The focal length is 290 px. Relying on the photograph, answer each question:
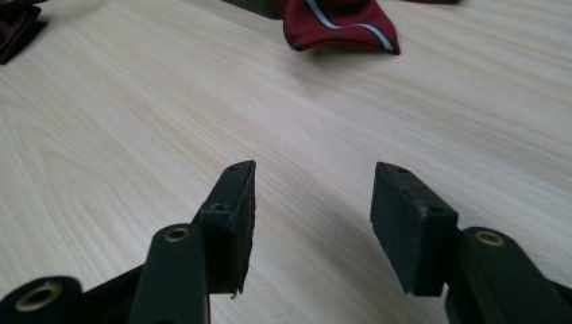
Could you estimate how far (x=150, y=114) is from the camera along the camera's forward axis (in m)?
0.19

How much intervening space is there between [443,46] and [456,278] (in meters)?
0.13

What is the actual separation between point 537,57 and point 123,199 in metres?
0.23

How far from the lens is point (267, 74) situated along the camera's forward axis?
17.5 centimetres

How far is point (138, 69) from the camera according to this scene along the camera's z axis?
205 mm

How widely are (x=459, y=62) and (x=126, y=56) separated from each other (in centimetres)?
21.8

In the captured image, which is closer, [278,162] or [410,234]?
[410,234]

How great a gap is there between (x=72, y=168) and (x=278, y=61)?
5.73 inches

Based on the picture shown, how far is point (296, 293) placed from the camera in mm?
125

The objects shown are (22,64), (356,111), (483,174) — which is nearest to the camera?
(483,174)

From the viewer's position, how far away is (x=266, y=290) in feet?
0.42

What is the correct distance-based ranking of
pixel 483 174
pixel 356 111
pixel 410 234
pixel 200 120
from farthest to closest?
pixel 200 120
pixel 356 111
pixel 483 174
pixel 410 234

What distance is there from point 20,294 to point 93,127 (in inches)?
6.67

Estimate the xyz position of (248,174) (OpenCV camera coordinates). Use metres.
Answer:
(-0.011, 0.004, 0.091)

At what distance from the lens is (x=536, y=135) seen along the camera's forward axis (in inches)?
4.99

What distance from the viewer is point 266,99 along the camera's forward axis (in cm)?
16.8

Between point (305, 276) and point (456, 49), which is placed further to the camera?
point (456, 49)

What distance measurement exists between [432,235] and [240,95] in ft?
0.44

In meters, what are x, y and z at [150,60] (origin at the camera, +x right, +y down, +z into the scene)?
(-0.095, -0.072, 0.206)

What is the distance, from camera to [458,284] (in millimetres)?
65

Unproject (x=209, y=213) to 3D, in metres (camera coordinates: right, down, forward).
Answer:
(-0.018, 0.012, 0.069)

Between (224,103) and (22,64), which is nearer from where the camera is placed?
(224,103)

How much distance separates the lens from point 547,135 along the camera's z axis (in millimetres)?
126
